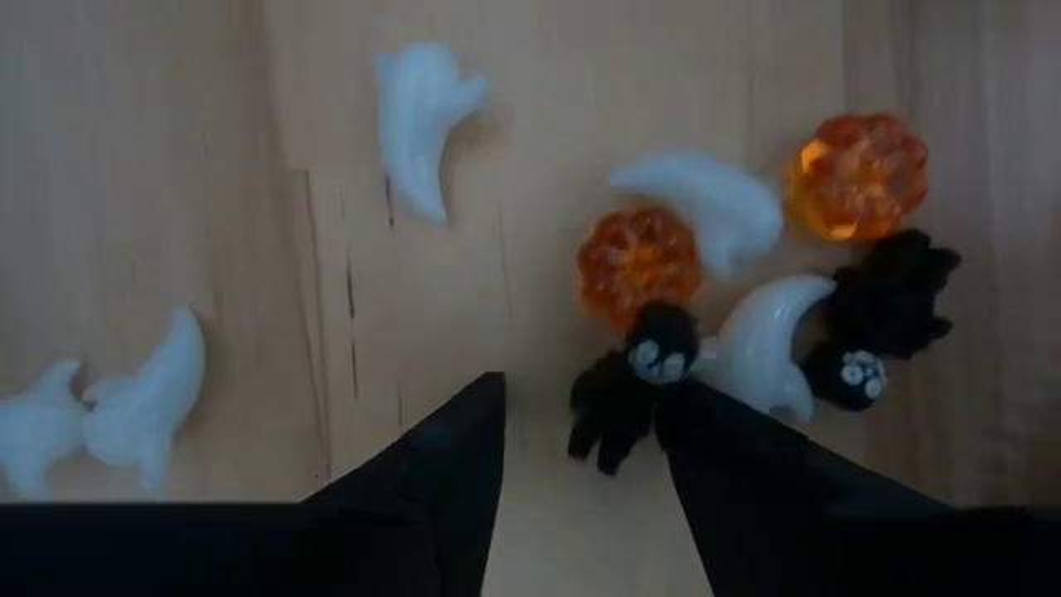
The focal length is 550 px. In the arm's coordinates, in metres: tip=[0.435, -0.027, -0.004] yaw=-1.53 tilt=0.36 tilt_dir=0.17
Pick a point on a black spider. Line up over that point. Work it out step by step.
Black spider: pixel (634, 382)
Spot straight below the gripper: (584, 391)
Offset right in the picture: about 0.008 m
Offset up in the picture: about 0.005 m
Picture right, in the arm's axes = (cos(yaw), sin(yaw)) = (cos(-1.53), sin(-1.53)) = (0.041, -0.999)
Picture up, in the arm's axes = (-sin(yaw), cos(yaw)) = (0.999, 0.041)
Move = offset right * picture right + offset up * picture up = 0.008 * (0.041, -0.999) + 0.005 * (0.999, 0.041) = (0.005, -0.008) m
New position = tip + move = (0.435, -0.027) + (0.005, -0.008) = (0.440, -0.035) m
Distance to move = sqrt(0.005^2 + (-0.008)^2) = 0.009 m
Lined up before moving (within 0.02 m)? 0.009 < 0.02, so yes
